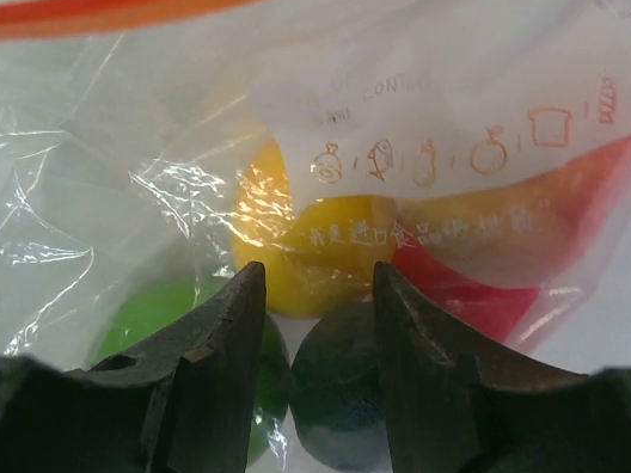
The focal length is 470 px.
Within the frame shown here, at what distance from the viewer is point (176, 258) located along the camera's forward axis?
0.675ft

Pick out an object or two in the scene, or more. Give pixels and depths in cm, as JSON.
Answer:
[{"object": "bag", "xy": [177, 146], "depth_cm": 18.9}]

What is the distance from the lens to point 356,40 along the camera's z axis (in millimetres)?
186

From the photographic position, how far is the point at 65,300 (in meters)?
0.21

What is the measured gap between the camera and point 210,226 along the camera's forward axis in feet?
0.65

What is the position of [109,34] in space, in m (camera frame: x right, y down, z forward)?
(-0.075, -0.073, 0.166)

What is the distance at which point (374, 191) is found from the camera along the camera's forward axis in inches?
5.50

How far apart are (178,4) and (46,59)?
0.05m

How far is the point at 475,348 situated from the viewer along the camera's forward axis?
8.2 centimetres

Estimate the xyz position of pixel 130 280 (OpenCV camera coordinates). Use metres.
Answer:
(-0.083, 0.020, 0.212)

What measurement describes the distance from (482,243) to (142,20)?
0.464ft

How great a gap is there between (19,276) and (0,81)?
80mm

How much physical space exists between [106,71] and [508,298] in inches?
6.41

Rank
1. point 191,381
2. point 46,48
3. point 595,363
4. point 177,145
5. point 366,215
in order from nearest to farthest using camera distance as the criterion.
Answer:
point 191,381 < point 366,215 < point 46,48 < point 177,145 < point 595,363

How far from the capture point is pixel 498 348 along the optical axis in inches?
3.22

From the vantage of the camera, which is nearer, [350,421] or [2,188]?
[350,421]

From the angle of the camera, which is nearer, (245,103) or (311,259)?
(311,259)

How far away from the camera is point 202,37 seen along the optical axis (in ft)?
0.58
